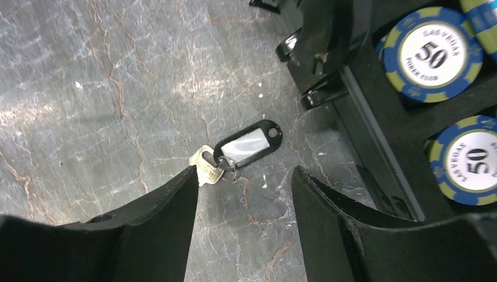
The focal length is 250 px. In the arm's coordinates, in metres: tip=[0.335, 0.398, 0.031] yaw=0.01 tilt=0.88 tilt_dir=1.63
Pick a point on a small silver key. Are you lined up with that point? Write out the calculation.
Small silver key: at (209, 173)
Where the gripper would land, going straight down: (246, 166)
Gap right in the picture ≈ -0.025 m
Gap up in the picture ≈ -0.005 m
Picture right, in the arm's axes = (cos(yaw), sin(yaw)) = (cos(0.01), sin(0.01)) = (1.000, 0.010)
Picture up, in the arm's axes = (-sin(yaw), cos(yaw)) = (-0.010, 1.000)
Move = gap right * picture right + gap up * picture up = -0.025 * (1.000, 0.010) + (-0.005) * (-0.010, 1.000) = (-0.025, -0.005) m
Target = tip + move = (0.335, 0.398) + (-0.025, -0.005) = (0.310, 0.393) m
Length of the move = sqrt((-0.025)^2 + (-0.005)^2) = 0.025 m
Lined up (within 0.02 m)? 0.025 >= 0.02, so no
